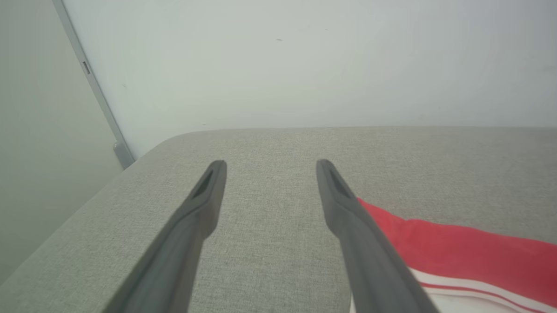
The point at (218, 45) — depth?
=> 605mm
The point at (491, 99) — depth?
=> 555mm
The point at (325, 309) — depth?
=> 187mm
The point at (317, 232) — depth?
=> 245mm
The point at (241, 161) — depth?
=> 385mm
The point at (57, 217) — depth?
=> 644mm
